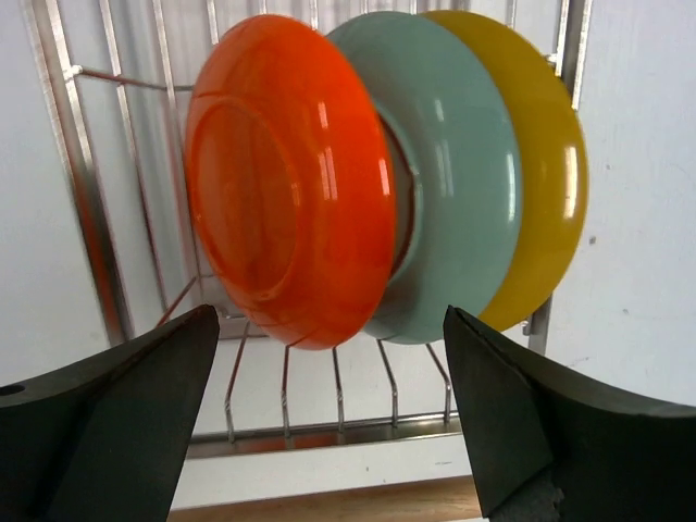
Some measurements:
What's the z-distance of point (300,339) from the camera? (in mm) 195 mm.
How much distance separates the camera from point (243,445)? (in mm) 187 mm.
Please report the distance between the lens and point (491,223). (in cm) 15.1 cm.
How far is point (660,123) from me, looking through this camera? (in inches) 11.7 in.
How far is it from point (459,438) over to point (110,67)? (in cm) 38.4 cm.
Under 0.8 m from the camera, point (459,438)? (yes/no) Yes.
